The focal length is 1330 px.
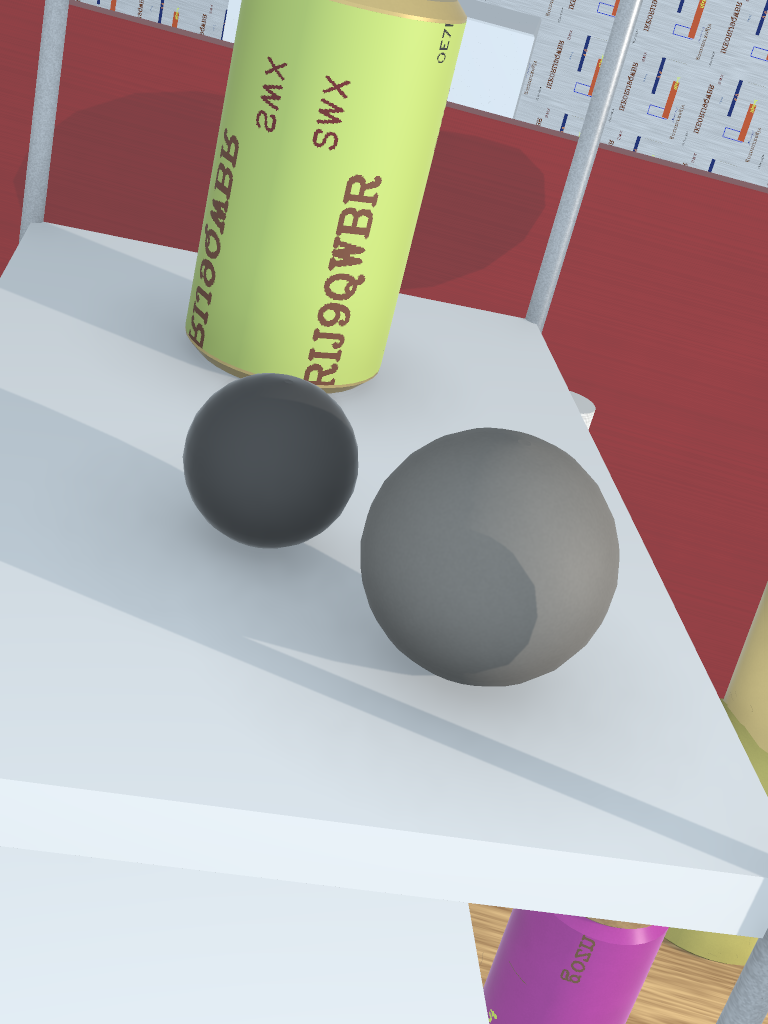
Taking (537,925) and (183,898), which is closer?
(183,898)

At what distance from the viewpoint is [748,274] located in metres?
0.869

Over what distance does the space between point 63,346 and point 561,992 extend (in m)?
0.375

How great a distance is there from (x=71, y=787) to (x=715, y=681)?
2.711 ft

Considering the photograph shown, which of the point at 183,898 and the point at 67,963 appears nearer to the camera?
the point at 67,963

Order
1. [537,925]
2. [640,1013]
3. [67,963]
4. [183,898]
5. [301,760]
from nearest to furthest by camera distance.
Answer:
[301,760] → [67,963] → [183,898] → [537,925] → [640,1013]

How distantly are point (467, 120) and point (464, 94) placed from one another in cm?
210.7

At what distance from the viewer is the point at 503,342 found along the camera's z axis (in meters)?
0.510

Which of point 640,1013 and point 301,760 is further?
point 640,1013

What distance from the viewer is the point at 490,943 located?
2.474ft

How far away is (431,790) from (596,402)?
68.6 centimetres

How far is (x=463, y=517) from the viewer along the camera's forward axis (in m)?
0.267

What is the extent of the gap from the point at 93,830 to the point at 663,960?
60.6 cm

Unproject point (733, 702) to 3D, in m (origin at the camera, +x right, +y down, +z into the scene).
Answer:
(0.200, 0.109, 0.761)

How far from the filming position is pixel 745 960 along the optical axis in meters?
0.778

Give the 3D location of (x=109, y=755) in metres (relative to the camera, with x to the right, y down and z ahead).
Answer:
(-0.052, 0.046, 0.250)

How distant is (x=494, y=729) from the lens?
28.6 cm

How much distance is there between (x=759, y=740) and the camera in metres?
0.746

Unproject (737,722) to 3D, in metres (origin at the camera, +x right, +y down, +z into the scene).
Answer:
(0.200, 0.119, 0.753)

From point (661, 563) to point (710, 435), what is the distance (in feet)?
0.344

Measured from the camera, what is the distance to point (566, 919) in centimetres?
59.0

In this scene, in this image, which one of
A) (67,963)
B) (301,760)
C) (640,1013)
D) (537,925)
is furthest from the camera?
(640,1013)

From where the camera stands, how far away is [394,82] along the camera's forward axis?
1.233ft
